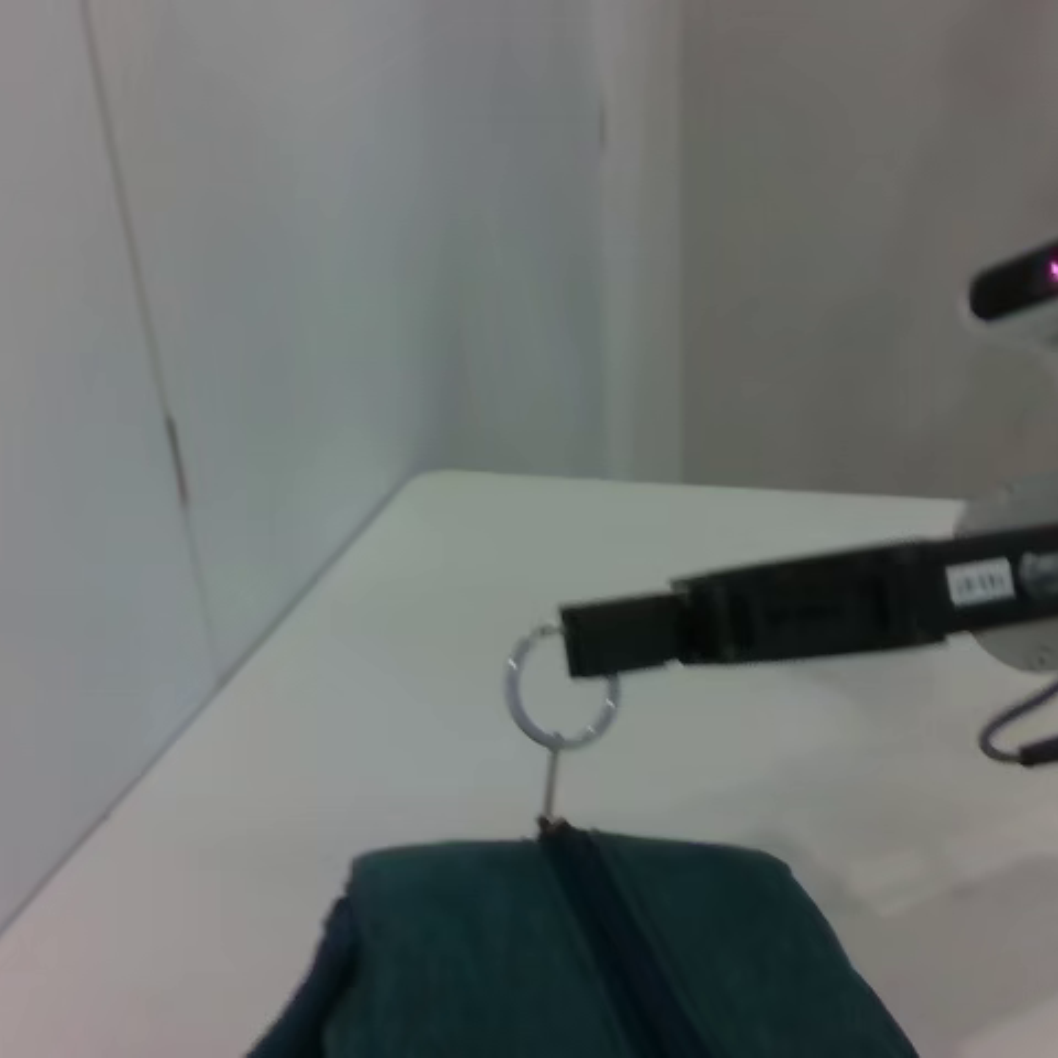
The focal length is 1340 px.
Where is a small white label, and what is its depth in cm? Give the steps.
Position in the image: (979, 583)
Endpoints: (948, 588), (1011, 577)
Size in pixels = √((1011 - 948)² + (588 - 577)²) = 64 px
Actual size ≈ 1.8 cm
Depth = focal length × actual size / size in pixels = 1340 × 1.8 / 64 = 37.7 cm
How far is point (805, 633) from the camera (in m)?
0.367
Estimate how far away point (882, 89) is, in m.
1.284
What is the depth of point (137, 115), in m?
0.534
